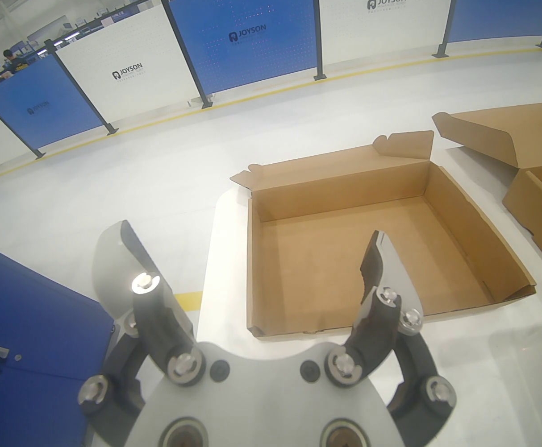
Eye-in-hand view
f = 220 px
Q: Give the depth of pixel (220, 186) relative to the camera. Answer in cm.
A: I'd say 170.3 cm.
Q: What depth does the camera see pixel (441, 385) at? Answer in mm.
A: Around 61 mm.
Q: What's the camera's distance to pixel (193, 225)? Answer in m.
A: About 1.484 m.
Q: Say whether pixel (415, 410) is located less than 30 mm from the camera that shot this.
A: no
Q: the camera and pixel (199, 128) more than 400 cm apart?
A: no
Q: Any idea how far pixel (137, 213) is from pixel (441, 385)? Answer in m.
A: Best guess: 2.003 m.
